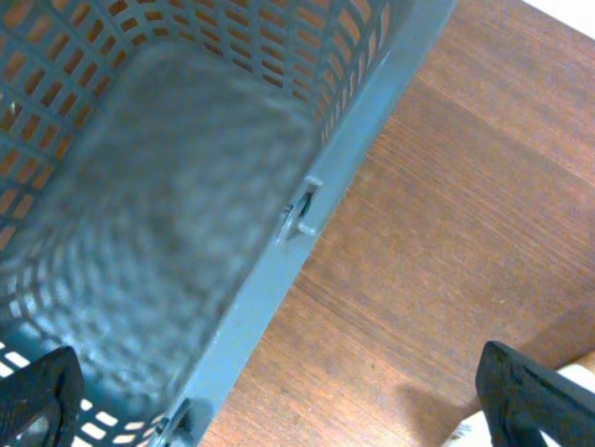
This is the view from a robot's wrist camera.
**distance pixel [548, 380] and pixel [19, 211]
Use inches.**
18 inches or so.

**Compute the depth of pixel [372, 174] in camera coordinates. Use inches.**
Around 18 inches.

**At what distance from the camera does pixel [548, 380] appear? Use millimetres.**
77 millimetres.

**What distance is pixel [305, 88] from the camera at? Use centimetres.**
The camera is 38 centimetres from pixel [305, 88].

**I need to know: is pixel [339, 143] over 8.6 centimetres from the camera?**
yes

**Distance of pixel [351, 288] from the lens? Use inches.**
Its depth is about 17 inches.

